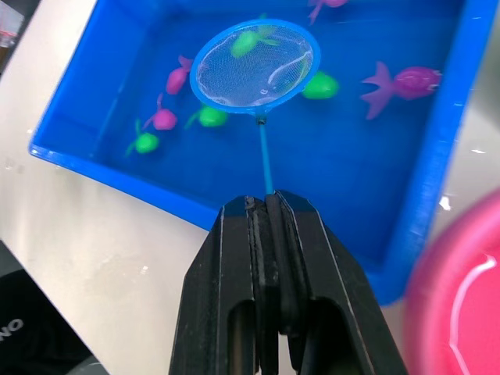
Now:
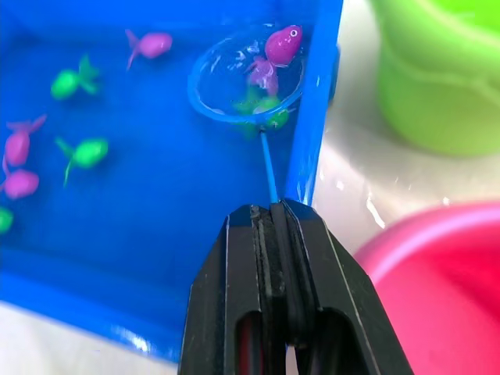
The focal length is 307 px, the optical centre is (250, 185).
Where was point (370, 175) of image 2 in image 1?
out of view
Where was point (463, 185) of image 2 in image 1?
out of view
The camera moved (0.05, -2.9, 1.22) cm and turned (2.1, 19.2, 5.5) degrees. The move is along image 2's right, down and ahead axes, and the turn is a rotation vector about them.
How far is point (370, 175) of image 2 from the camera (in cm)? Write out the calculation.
In image 1: out of view, so can't triangulate
Estimated depth: about 17.8 cm
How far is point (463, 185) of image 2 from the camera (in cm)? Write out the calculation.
In image 1: out of view, so can't triangulate
Estimated depth: about 16.6 cm
